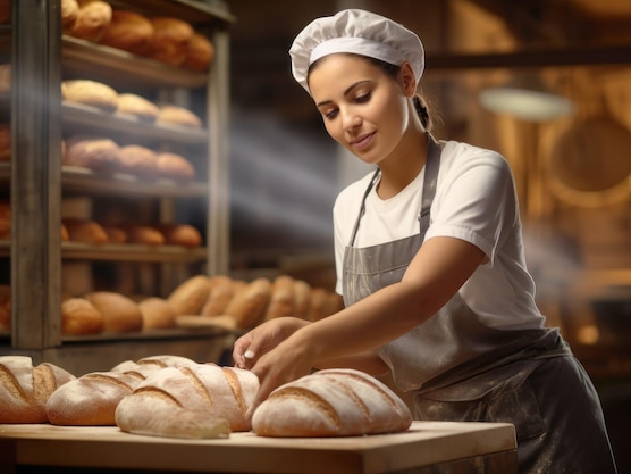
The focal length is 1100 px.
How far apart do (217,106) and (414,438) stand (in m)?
2.96

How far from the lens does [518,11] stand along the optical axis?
5451 millimetres

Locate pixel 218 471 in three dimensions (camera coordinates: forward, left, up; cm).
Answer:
(163, 14, -35)

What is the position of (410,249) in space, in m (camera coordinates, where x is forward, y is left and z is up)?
(2.33, -0.20, -0.03)

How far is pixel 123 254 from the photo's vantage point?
405 cm

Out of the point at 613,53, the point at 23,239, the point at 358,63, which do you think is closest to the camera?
the point at 358,63

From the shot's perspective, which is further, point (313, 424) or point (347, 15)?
point (347, 15)

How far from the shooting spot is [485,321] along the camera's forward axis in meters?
2.25

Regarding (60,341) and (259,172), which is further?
(259,172)

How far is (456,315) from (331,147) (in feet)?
12.0

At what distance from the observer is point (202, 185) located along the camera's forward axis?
4.43 metres

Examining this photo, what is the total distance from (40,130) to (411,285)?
6.32ft

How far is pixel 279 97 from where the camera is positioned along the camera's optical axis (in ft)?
19.3

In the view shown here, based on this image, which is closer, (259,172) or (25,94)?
(25,94)

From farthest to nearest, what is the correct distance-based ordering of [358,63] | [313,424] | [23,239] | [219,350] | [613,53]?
1. [613,53]
2. [219,350]
3. [23,239]
4. [358,63]
5. [313,424]

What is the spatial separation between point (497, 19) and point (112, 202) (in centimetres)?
230

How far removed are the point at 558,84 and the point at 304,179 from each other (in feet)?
4.67

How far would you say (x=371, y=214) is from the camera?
8.04 ft

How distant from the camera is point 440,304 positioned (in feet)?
6.50

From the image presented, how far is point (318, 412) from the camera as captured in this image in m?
1.73

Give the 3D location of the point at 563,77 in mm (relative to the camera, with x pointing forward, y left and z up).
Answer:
(5553, -1250, 801)

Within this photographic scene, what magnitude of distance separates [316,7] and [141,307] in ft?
7.20

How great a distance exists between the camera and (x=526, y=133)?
5.65 metres
